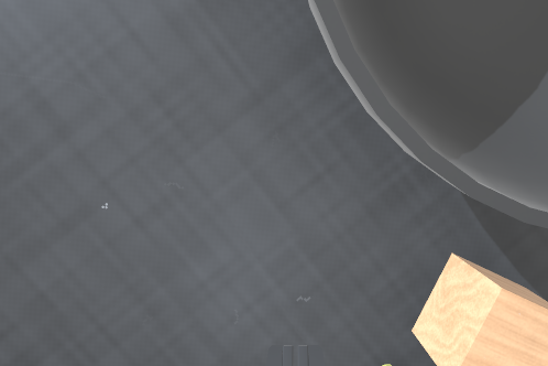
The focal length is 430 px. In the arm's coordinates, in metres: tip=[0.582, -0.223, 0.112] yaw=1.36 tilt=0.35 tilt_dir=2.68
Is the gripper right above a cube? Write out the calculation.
Cube: at (494, 322)
Spot straight below the gripper: (284, 284)
Gap right in the image ≈ 0.052 m
Gap up in the image ≈ 0.000 m
Image right, in the arm's axes = (cos(yaw), sin(yaw)) = (cos(1.36), sin(1.36)) = (0.209, 0.978)
Image up, in the arm's axes = (-sin(yaw), cos(yaw)) = (-0.978, 0.209)
Move = gap right · image right + gap up · image up = 0.052 · (0.209, 0.978) + 0.000 · (-0.978, 0.209) = (0.011, 0.051) m
New position = tip + move = (0.582, -0.223) + (0.011, 0.051) = (0.593, -0.172) m
Distance to move = √(0.011² + 0.051²) = 0.052 m
Lined up (within 0.02 m)? 0.052 ≥ 0.02, so no
